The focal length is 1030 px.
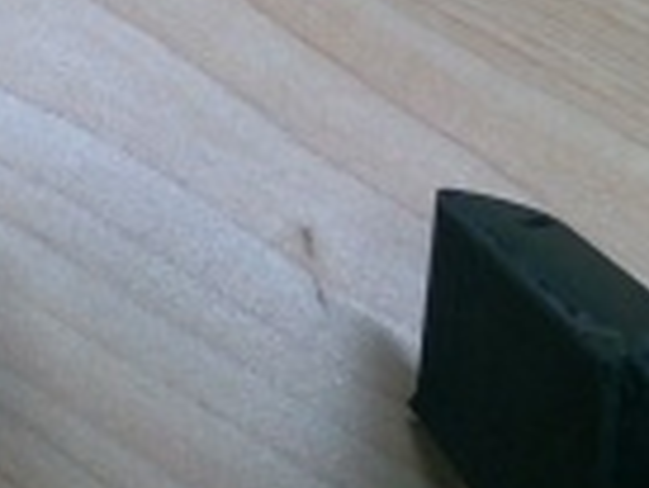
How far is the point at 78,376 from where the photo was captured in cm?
10.7

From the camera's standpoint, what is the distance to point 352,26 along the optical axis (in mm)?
135

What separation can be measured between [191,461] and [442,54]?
6.2cm

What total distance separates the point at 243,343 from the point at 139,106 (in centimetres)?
3.3

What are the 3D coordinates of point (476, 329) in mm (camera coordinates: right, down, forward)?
(11, 7, 86)

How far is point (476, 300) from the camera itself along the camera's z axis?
0.086 metres

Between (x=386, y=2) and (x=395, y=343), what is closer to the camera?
(x=395, y=343)

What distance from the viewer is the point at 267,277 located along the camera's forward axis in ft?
0.381

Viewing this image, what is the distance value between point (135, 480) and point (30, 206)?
3.4 cm

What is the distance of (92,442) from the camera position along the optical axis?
104 mm

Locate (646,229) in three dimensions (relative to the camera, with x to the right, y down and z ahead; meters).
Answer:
(0.036, -0.002, 0.128)

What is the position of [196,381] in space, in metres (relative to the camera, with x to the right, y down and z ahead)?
(-0.014, 0.014, 0.109)

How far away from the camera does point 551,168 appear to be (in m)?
0.130

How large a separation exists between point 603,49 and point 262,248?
0.175ft

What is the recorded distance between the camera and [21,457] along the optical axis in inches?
4.01

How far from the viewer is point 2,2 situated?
127 millimetres

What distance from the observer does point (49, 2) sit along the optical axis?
12.8 cm

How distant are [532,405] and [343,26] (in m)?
0.069

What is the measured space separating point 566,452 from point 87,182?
0.064 meters
